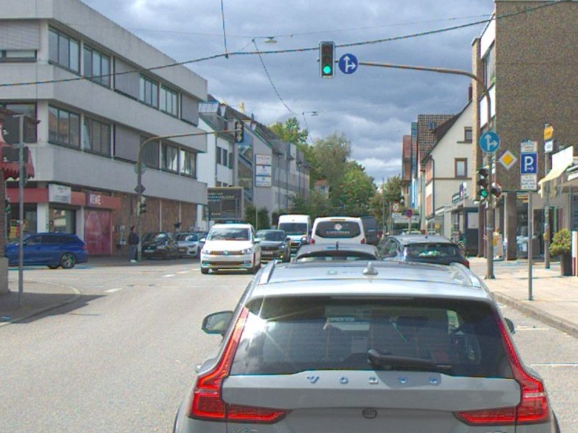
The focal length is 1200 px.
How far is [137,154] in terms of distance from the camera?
7240 centimetres

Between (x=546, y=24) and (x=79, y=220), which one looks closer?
(x=546, y=24)

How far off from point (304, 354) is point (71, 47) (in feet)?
189

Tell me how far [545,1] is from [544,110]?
4547 mm

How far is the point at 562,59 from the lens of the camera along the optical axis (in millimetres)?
51669

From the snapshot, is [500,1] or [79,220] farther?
[79,220]

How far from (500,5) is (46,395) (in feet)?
139

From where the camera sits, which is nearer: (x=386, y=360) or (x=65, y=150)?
(x=386, y=360)

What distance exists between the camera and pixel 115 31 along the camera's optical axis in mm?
66633

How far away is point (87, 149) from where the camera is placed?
223 feet

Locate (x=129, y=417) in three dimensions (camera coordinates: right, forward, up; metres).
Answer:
(-1.44, 10.93, -1.74)

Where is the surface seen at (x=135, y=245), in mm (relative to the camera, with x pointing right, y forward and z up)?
(-7350, 58254, -1302)

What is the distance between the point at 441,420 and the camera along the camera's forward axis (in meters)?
4.95

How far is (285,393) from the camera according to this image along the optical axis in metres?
4.95

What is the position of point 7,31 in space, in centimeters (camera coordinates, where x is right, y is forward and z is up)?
(-1320, 5781, 829)

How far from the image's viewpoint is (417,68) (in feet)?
115

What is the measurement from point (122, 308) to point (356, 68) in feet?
41.6

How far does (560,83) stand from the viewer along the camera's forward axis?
169ft

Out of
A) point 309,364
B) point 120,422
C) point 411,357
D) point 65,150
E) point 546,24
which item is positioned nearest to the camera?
point 309,364

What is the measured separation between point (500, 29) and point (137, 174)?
2652 centimetres

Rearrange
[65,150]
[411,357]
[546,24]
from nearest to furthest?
[411,357]
[546,24]
[65,150]

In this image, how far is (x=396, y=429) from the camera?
4.96 meters

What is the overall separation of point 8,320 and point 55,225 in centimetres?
3780
